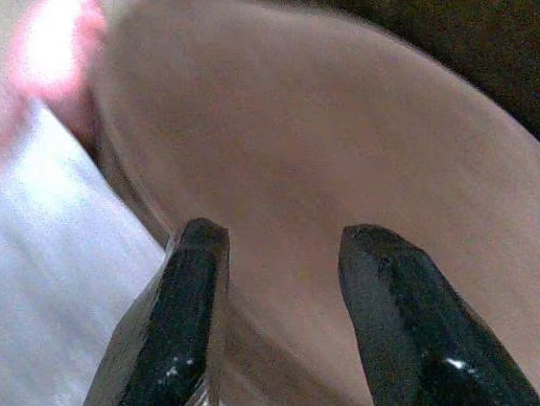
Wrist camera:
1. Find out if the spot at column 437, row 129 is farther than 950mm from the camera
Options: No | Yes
No
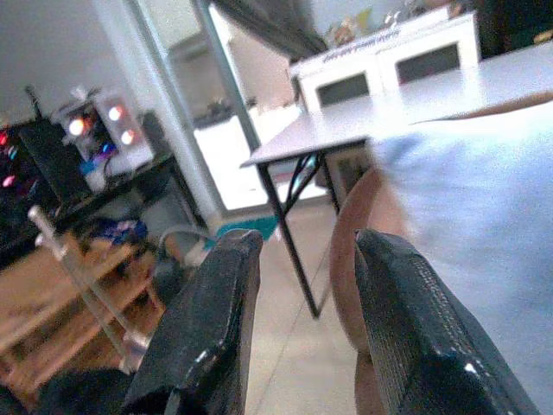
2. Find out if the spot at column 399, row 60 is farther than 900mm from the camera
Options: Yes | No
Yes
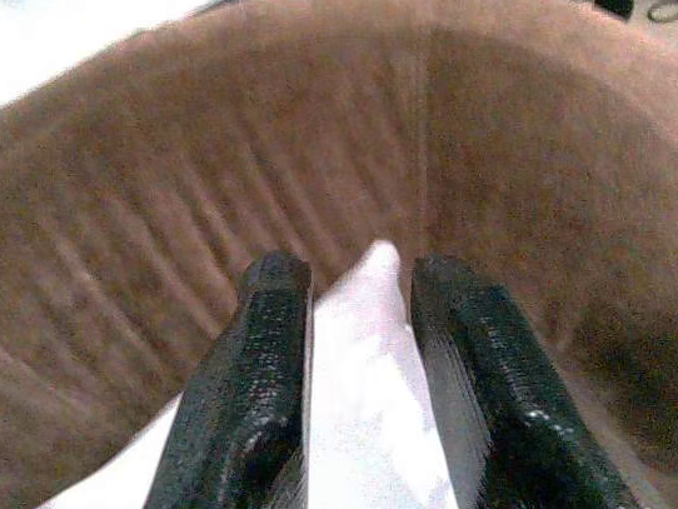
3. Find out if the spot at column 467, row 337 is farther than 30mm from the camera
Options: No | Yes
Yes
